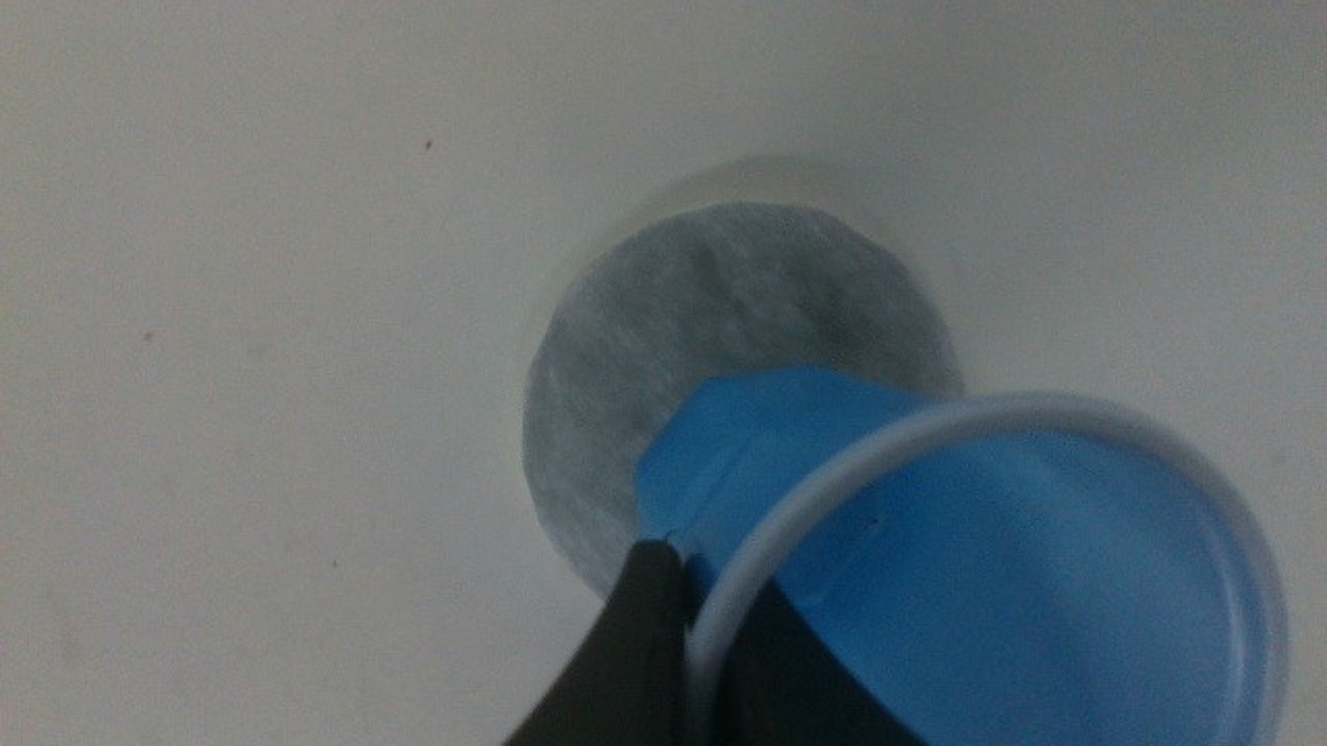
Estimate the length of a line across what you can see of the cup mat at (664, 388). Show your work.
True size ≈ 8.8 cm
Endpoints: (525, 467), (896, 258)
Size in pixels = √((896 − 525)² + (467 − 258)²) = 426 px
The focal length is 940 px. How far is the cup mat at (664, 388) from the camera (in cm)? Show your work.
Distance = focal length × true size ÷ size in pixels = 940 × 8.8 ÷ 426 = 19.4 cm
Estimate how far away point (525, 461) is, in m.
0.192
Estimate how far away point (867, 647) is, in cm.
18.1
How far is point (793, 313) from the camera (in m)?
0.194
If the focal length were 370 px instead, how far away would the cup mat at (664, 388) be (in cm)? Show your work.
Distance = focal length × true size ÷ size in pixels = 370 × 8.8 ÷ 426 = 7.6 cm
